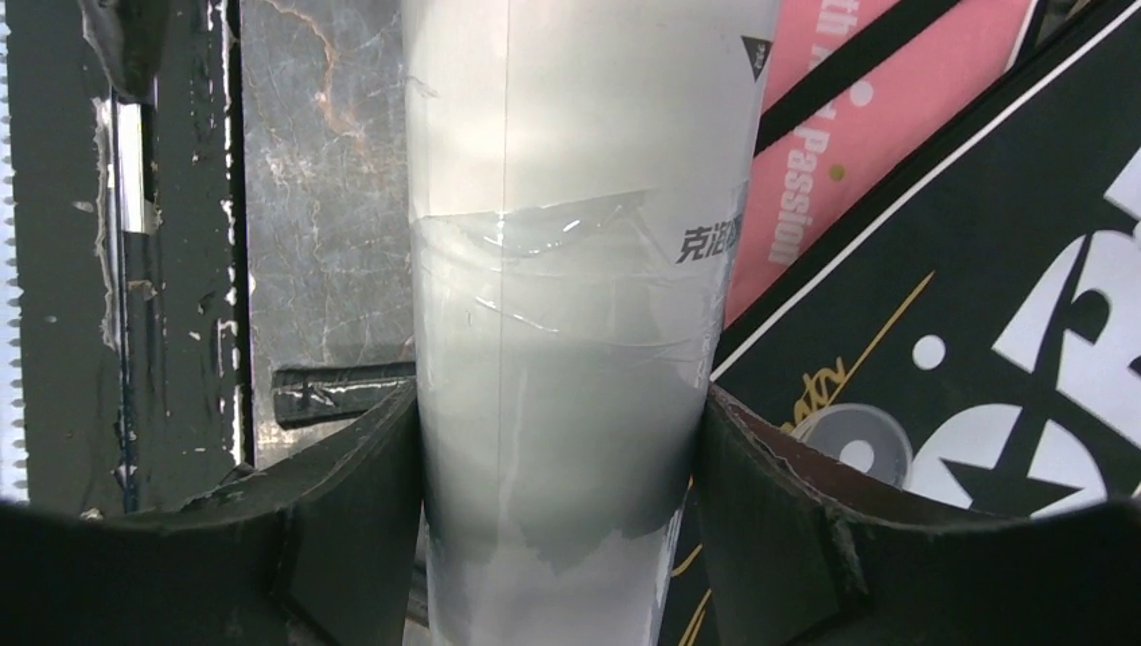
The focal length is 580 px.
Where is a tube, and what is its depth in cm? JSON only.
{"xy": [584, 100], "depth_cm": 7.8}
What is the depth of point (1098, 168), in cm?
27.7
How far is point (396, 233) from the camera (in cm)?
31.9
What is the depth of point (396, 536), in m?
0.110
